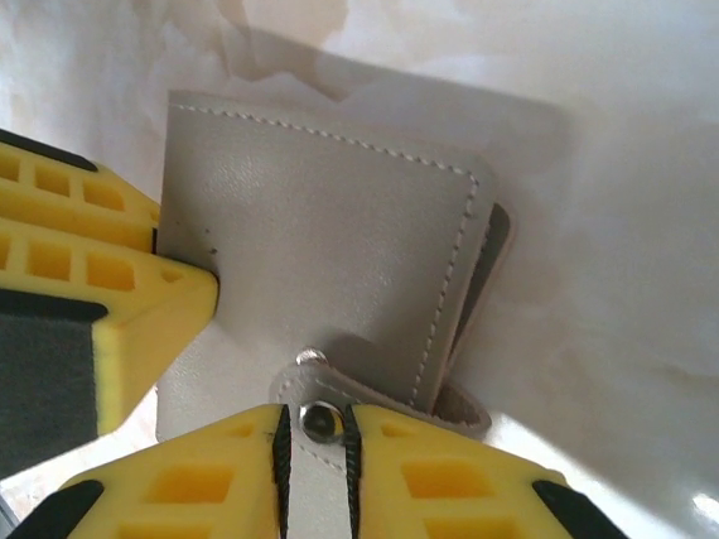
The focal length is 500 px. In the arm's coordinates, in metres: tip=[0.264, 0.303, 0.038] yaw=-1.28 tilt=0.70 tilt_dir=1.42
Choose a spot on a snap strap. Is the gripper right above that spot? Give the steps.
Snap strap: at (302, 390)
Where the gripper would land: (323, 425)
Gap right in the image ~ -0.006 m
Gap up in the image ~ 0.006 m
Image right, in the arm's axes = (cos(yaw), sin(yaw)) = (cos(-1.28), sin(-1.28)) = (0.287, -0.958)
Image up, in the arm's axes = (-sin(yaw), cos(yaw)) = (0.958, 0.287)
Move = gap right * image right + gap up * image up = -0.006 * (0.287, -0.958) + 0.006 * (0.958, 0.287) = (0.004, 0.007) m
New position = tip + move = (0.264, 0.303) + (0.004, 0.007) = (0.268, 0.310) m
Distance to move = sqrt(0.004**2 + 0.007**2) = 0.008 m
Lined up (within 0.02 m)? 0.008 < 0.02, so yes
